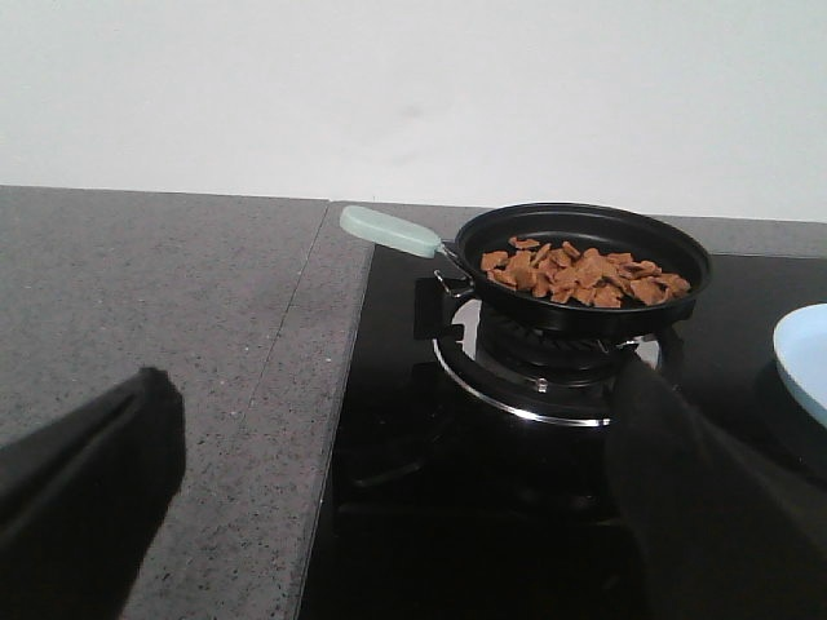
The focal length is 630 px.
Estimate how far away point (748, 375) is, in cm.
45.7
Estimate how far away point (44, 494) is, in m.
0.069
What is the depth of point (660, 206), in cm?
71.1
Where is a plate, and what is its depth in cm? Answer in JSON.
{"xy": [799, 336], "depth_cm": 47.3}
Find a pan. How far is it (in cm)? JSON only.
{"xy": [607, 229], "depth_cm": 49.2}
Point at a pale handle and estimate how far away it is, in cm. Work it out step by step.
Location: (383, 229)
Endpoints: (340, 216), (440, 247)
Apparent size = sqrt((440 - 340)^2 + (247 - 216)^2) = 105 px
True size: about 6.6 cm
Depth = focal length * true size / apparent size = 630 * 6.6 / 105 = 39.6 cm
